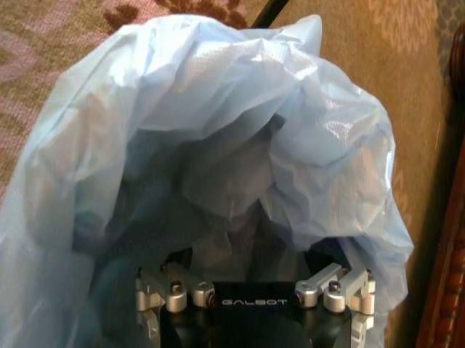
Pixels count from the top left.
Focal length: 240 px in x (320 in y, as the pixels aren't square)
The estimated depth of point column 36, row 60 from the camera is 27.4 cm.
Point column 412, row 120 is at a depth of 61.3 cm.
Between point column 423, row 89 and point column 365, row 37, the one closer to the camera is point column 365, row 37.
